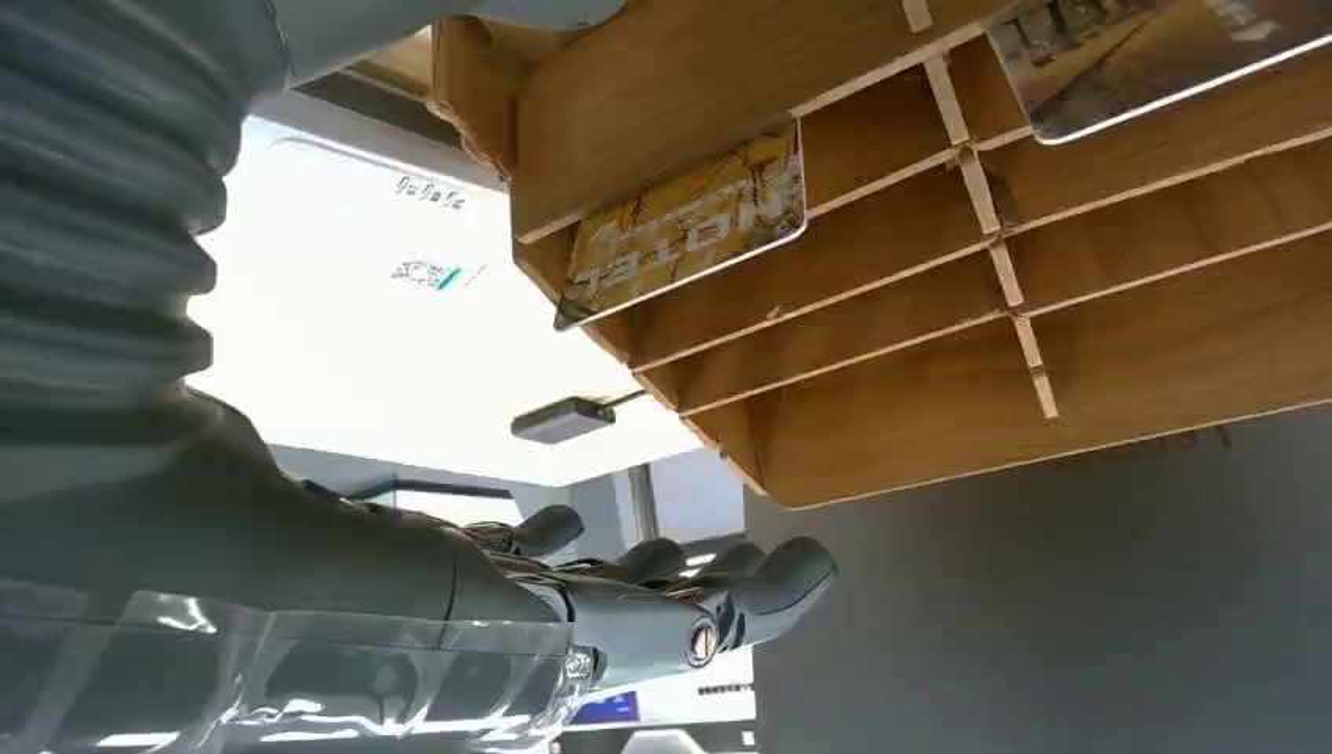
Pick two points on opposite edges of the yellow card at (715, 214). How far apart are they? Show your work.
Actual size ≈ 5.4 cm
Endpoints: (567, 279), (803, 176)
Size in pixels = sqrt((803 - 567)^2 + (279 - 176)^2) = 257 px
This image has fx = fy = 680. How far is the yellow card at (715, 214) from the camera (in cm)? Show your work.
Depth = focal length * actual size / size in pixels = 680 * 5.4 / 257 = 14.3 cm
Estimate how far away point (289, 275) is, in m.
0.269
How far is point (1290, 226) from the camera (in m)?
0.152
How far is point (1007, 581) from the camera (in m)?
0.278
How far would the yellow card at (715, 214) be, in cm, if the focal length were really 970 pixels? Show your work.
Depth = focal length * actual size / size in pixels = 970 * 5.4 / 257 = 20.4 cm
